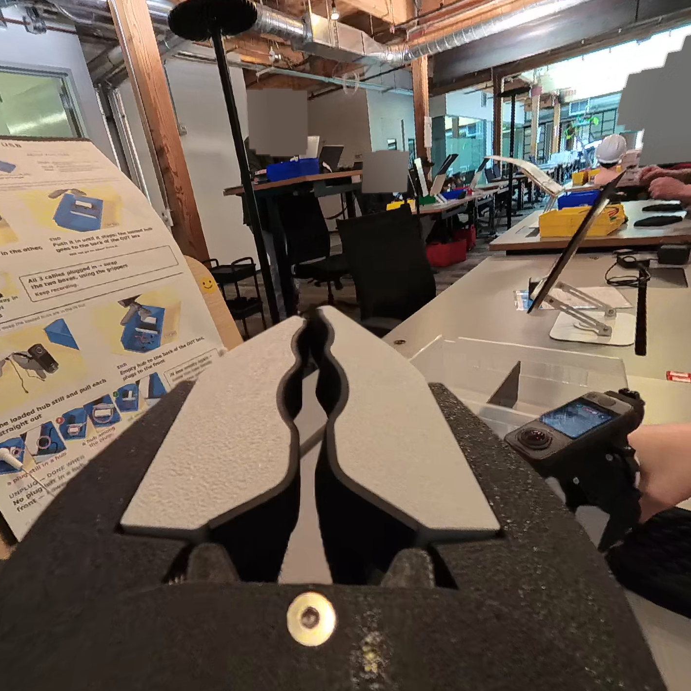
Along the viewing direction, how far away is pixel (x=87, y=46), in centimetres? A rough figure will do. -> Around 350 cm.
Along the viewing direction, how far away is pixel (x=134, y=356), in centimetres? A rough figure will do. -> Around 43 cm.
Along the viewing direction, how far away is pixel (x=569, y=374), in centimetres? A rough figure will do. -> Around 66 cm.
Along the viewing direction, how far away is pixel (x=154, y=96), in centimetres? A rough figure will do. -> Around 262 cm.
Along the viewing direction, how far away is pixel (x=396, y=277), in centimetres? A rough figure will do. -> Around 174 cm.
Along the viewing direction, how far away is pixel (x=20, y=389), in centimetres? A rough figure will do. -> Around 35 cm.
